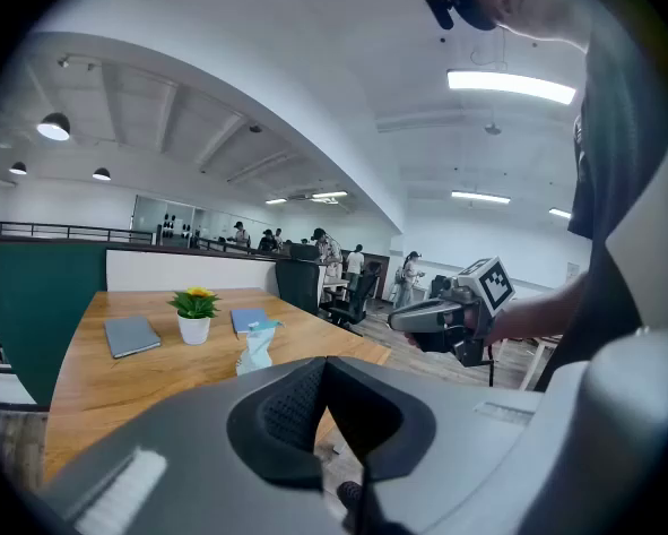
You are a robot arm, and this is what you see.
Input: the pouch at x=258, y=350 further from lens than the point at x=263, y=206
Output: Nope.
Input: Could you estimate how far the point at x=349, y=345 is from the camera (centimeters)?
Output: 64.9 centimeters.
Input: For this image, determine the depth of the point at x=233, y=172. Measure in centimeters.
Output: 456.9 centimeters.
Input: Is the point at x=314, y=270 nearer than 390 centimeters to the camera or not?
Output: Yep.
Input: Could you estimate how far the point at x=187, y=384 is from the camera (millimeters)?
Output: 263 millimeters.
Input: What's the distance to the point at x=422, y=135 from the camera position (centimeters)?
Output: 233.4 centimeters.
